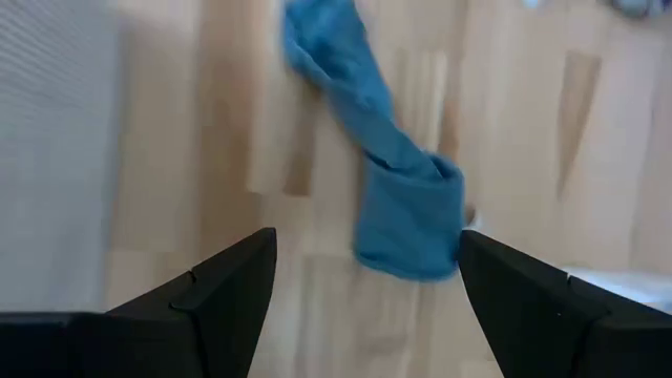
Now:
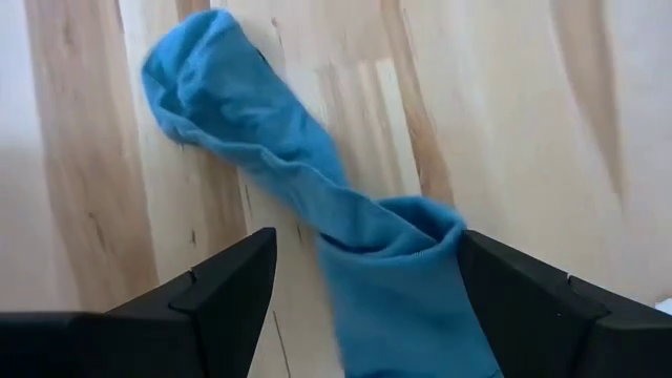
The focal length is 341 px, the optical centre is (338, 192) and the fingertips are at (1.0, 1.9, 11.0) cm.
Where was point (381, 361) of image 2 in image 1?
[383, 247]
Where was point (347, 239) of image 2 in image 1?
[391, 162]
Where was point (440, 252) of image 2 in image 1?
[446, 187]
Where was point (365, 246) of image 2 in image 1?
[401, 169]
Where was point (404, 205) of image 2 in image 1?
[428, 154]
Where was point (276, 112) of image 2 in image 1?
[362, 68]
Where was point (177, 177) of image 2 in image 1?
[284, 94]
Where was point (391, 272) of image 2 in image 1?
[413, 190]
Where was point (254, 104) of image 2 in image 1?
[351, 59]
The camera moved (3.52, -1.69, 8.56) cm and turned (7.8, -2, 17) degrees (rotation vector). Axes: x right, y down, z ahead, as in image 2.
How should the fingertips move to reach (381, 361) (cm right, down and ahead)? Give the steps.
Same point in image 1: (383, 247)
Lens distortion: small
With the camera's turn undone = (383, 247) rotated by (-7.8, 2, -17) degrees = (418, 278)
Disparity in y = 278 - 361 = -83 px
Pixels from centre = 278 - 192 = 86 px
Depth = (focal length * move down - pixels from centre * move ahead) / disparity = (341 * (-1.69) - 86 * 8.56) / (-83) = (-576.29 - 736.16) / (-83) = -1312.45 / (-83) = 15.8 cm
Right of the camera = (x - centre x) * depth / focal length = (381 - 338) * 15.8 / 341 = 2.0 cm
Down from the camera = (y - centre y) * depth / focal length = (361 - 192) * 15.8 / 341 = 7.8 cm
Offset = (right, down, depth) - fingertips = (2.0, 7.8, 15.8) - (1.0, 1.9, 11.0) = (1.0, 5.9, 4.8) cm
Between the fingers? no
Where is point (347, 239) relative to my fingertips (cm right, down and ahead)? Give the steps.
Same point in image 1: (391, 162)
Lens distortion: small
With the camera's turn undone = (391, 162) rotated by (-7.8, 2, -17) degrees = (398, 192)
Disparity in x = 398 - 347 = 51 px
Pixels from centre = 398 - 338 = 60 px
Depth = (focal length * move right - pixels from centre * move ahead) / disparity = (341 * 3.52 - 60 * 8.56) / 51 = (1200.32 - 513.6) / 51 = 686.72 / 51 = 13.5 cm
Right of the camera = (x - centre x) * depth / focal length = (347 - 338) * 13.5 / 341 = 0.4 cm
Down from the camera = (y - centre y) * depth / focal length = (239 - 192) * 13.5 / 341 = 1.9 cm
Offset = (right, down, depth) - fingertips = (0.4, 1.9, 13.5) - (1.0, 1.9, 11.0) = (-0.6, 0.0, 2.5) cm
Between the fingers? no
